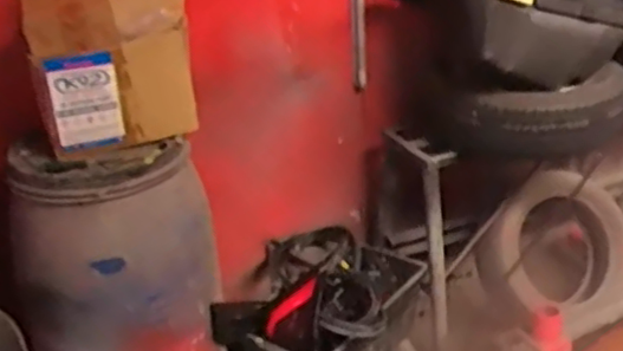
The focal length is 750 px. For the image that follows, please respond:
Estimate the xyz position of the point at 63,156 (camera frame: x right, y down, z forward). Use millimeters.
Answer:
(-544, -42, 1663)

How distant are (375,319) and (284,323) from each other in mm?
227

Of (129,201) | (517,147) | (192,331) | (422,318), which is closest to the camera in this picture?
(129,201)

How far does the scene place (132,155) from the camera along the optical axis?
1.697 m

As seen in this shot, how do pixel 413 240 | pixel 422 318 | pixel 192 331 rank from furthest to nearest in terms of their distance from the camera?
pixel 422 318 → pixel 413 240 → pixel 192 331

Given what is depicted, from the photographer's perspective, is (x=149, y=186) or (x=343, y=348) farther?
(x=343, y=348)

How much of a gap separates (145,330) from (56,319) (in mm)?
198

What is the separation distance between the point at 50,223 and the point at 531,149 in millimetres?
1261

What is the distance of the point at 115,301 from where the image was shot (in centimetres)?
168.7

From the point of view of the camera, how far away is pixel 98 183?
5.374 feet

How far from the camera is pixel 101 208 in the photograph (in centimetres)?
163.4

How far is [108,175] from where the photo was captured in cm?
165.3

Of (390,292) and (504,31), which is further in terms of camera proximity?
(390,292)

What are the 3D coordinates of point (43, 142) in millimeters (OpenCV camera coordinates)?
(-619, -77, 1752)

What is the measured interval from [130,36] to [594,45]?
1154mm

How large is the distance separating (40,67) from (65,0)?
151 mm

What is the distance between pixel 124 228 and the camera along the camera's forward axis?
1.652 metres

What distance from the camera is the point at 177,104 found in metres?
1.759

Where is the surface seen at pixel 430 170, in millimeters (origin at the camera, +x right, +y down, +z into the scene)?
(325, -13, 2024)

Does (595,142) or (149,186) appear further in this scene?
(595,142)

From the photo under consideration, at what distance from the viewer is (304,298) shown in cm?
182.4

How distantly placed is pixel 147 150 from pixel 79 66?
0.238 m

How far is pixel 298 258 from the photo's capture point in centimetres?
229.9
